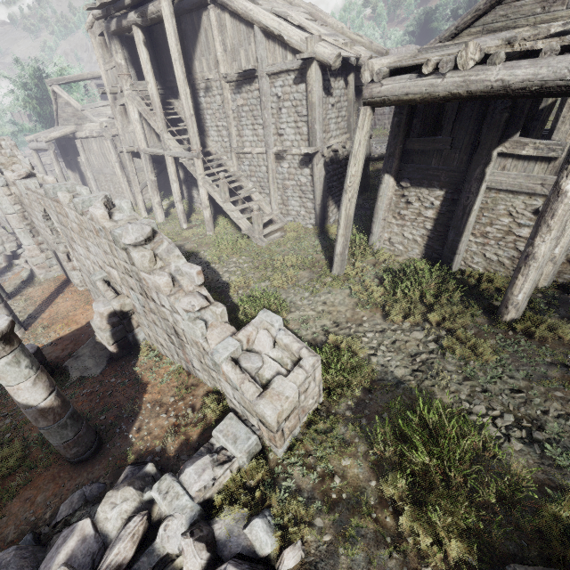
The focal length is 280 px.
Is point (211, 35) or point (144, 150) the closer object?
point (211, 35)

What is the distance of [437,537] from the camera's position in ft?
11.0

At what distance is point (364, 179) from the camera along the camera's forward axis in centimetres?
1577

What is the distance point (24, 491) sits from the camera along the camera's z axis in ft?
17.0

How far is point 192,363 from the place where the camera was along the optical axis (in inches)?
262

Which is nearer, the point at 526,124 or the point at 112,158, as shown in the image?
the point at 526,124

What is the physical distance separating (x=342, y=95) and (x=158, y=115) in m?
8.36

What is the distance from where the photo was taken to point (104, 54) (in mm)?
14102

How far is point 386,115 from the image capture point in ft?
96.7

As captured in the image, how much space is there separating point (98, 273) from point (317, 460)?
7.35 m

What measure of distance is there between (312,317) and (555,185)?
5.78m

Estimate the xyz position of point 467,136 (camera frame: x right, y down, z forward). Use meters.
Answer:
(4.87, -3.97, 7.62)

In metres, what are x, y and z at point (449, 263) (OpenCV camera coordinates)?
(5.02, -0.67, 8.70)

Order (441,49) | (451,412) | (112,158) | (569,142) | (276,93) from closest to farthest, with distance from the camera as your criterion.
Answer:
1. (451,412)
2. (569,142)
3. (441,49)
4. (276,93)
5. (112,158)

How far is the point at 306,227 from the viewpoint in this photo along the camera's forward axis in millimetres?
13273

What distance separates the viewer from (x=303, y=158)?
1183 cm

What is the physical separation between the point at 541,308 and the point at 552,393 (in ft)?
9.03

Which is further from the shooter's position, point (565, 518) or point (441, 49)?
point (441, 49)

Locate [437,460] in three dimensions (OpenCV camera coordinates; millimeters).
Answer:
(2020, 2315, 3770)

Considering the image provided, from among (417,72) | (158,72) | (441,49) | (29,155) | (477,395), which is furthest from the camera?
(29,155)

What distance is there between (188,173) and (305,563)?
59.2 ft

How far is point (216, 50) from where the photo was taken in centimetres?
1217

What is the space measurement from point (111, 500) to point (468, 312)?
7.94 meters
